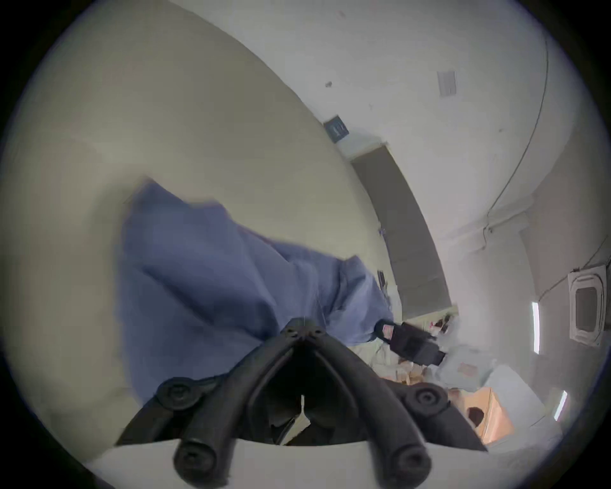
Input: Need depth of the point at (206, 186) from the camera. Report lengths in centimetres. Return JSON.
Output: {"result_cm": 16.7}
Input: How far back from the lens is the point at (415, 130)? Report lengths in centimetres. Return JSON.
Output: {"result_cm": 103.8}
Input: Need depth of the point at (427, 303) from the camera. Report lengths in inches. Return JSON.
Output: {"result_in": 29.8}
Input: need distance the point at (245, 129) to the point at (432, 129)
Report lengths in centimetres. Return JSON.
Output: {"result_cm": 152.5}
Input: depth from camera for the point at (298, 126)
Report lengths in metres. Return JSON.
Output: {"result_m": 0.575}
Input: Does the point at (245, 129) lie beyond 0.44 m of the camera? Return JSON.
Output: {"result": false}
